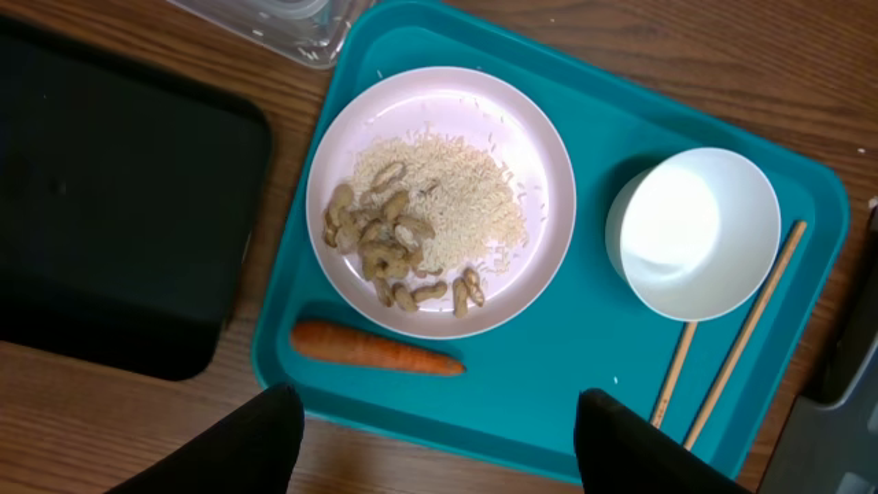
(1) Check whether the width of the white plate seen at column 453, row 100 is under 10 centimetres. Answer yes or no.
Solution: No.
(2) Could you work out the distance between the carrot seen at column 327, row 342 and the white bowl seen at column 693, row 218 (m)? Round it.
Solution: About 0.29 metres apart.
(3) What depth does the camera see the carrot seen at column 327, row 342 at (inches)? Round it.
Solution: Approximately 12 inches.
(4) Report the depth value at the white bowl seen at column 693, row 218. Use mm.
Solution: It's roughly 345 millimetres from the lens.
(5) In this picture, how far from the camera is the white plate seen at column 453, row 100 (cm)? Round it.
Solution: I'd estimate 31 centimetres.
